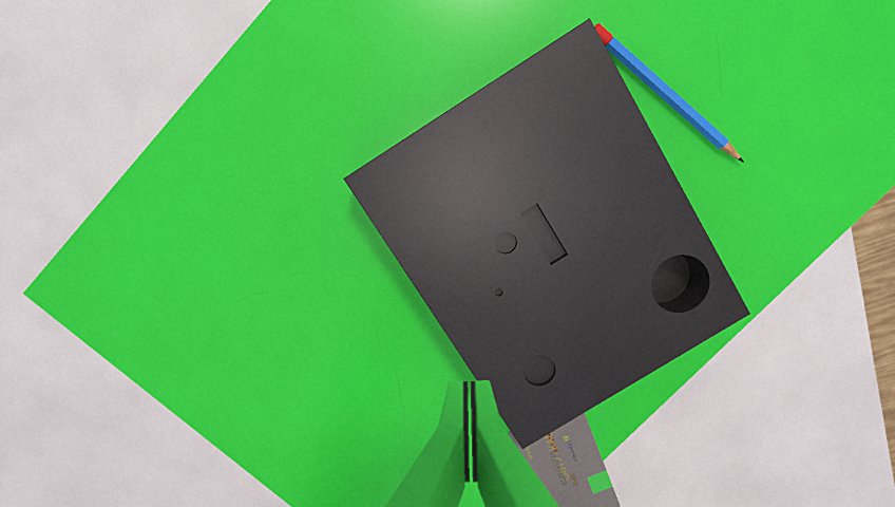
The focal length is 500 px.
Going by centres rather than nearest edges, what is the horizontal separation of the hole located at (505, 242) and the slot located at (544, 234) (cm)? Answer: 2 cm
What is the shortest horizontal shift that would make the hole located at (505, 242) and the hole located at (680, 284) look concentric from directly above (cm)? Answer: 10 cm
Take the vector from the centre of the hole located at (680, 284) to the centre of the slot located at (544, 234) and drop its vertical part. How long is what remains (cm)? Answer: 8 cm
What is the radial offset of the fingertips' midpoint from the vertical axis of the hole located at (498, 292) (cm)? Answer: 3 cm
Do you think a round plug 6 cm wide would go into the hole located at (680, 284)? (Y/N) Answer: N
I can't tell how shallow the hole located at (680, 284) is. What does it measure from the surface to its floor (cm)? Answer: 2 cm
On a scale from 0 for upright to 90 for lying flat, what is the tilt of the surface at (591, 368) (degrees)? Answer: 90°
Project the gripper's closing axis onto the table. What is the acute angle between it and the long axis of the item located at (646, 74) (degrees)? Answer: 40°
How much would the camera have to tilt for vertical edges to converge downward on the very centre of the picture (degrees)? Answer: 9°
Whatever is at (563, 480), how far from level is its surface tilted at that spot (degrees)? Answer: 0°
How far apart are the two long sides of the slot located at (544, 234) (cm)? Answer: 1 cm
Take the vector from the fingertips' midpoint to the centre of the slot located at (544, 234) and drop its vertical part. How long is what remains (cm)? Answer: 6 cm
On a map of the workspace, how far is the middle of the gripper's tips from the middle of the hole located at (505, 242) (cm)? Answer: 4 cm
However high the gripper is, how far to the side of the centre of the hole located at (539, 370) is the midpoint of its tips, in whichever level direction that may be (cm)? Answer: 7 cm
